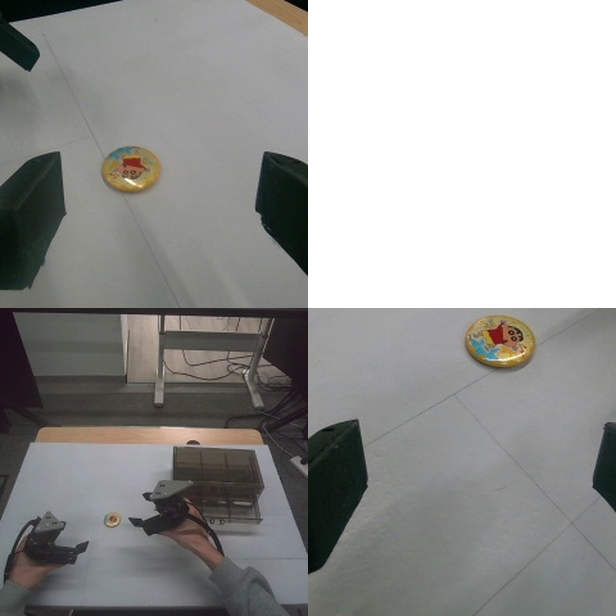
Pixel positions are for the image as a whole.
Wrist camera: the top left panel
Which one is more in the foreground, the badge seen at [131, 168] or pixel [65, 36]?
The badge seen at [131, 168]
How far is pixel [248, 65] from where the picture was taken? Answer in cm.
31.1 cm
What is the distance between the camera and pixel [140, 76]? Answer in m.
0.292 m
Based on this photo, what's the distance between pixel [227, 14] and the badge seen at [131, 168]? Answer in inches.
11.6 in
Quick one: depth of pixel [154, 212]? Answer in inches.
7.6 in
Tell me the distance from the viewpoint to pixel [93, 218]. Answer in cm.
18.8 cm
